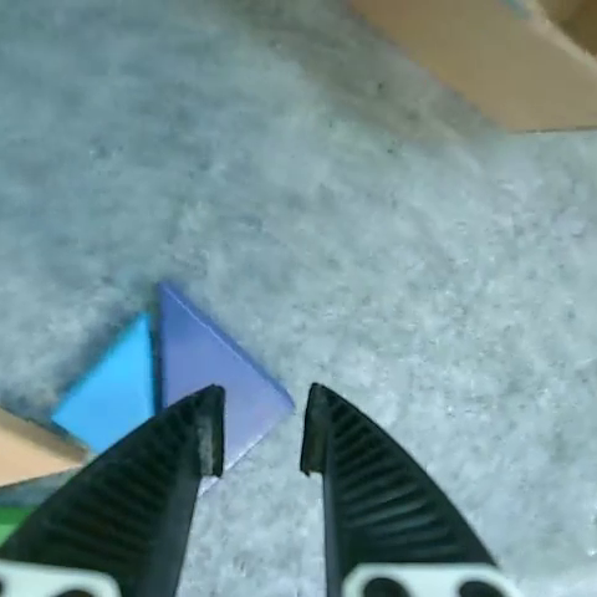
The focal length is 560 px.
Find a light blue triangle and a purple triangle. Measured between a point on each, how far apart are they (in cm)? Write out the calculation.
Light blue triangle: pixel (111, 401), depth ≈ 13.9 cm
Purple triangle: pixel (202, 357), depth ≈ 14.2 cm
Gap in the image plane ≈ 2.4 cm
Depth gap = 14.2 − 13.9 = 0.3 cm
Straight-line distance = √(gap in the image plane² + depth gap²) = √(2.4² + 0.3²) = 2.4 cm
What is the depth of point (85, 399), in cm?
13.8
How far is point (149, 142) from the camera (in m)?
0.135
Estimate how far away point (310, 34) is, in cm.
13.5
